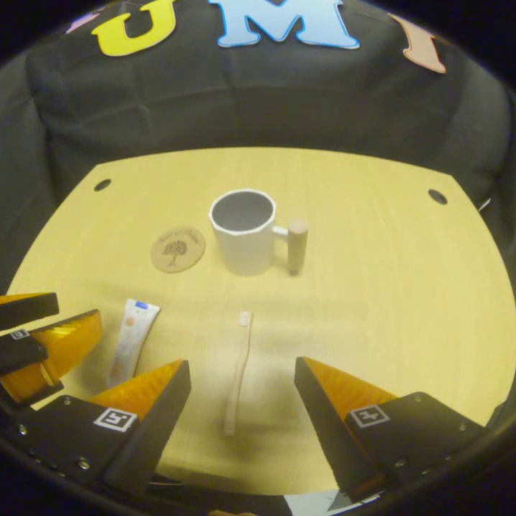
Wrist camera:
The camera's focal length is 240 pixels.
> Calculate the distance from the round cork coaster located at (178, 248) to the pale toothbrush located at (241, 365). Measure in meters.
about 0.205 meters
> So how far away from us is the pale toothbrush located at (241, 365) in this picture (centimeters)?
about 24.3 centimeters
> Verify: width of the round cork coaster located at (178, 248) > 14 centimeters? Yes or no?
no
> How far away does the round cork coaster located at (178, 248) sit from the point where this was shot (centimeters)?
about 33.7 centimeters
